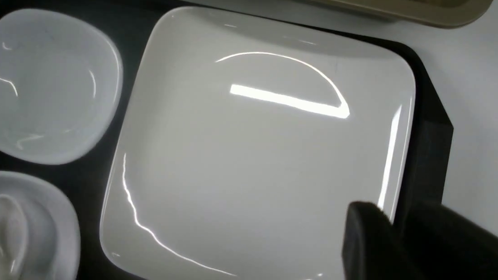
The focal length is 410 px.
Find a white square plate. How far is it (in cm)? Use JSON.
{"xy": [266, 131], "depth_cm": 36.0}
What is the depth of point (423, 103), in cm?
35.0
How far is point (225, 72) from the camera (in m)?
0.364
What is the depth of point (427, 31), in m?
0.376
